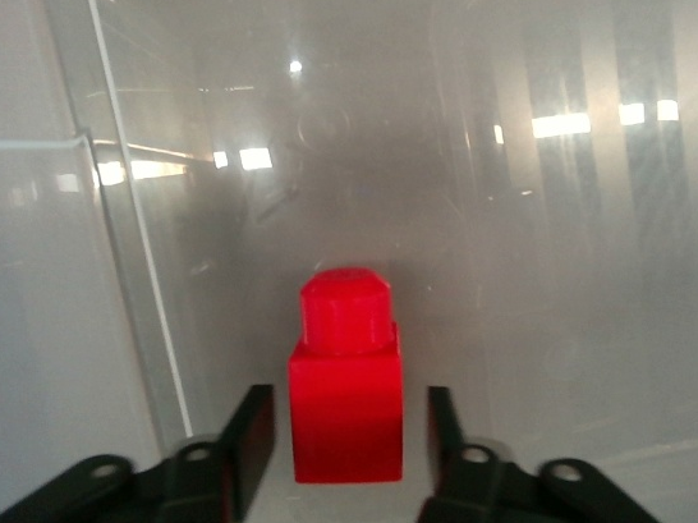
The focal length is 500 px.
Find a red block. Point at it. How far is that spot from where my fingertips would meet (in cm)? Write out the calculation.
Where the fingertips would meet: pixel (348, 432), depth ≈ 16.4 cm
Red block: pixel (345, 359), depth ≈ 13.5 cm
Ahead = object depth - fingertip depth = 13.5 - 16.4 = -2.9 cm
Right of the fingertips ≈ 0.1 cm
Down from the fingertips ≈ -3.1 cm
Straight-line distance = √(ahead² + right² + down²) = √((-2.9)² + 0.1² + (-3.1)²) = 4.2 cm
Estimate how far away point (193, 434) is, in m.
0.177
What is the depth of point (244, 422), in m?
0.134
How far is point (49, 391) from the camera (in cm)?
17.5
